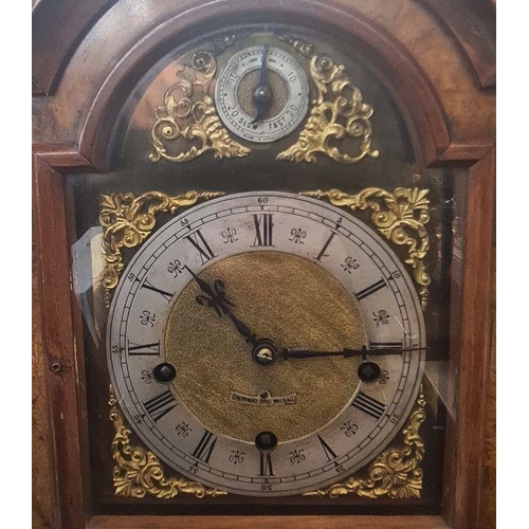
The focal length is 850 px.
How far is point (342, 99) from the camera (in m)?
0.422
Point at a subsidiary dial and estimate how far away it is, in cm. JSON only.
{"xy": [261, 93], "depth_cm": 41.8}
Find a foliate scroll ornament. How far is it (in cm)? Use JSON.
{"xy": [394, 222], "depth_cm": 43.0}
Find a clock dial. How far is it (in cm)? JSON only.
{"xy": [267, 344], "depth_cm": 43.3}
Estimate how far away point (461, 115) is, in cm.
41.5
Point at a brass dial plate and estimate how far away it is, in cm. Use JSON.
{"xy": [279, 317], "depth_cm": 43.5}
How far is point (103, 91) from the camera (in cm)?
42.0
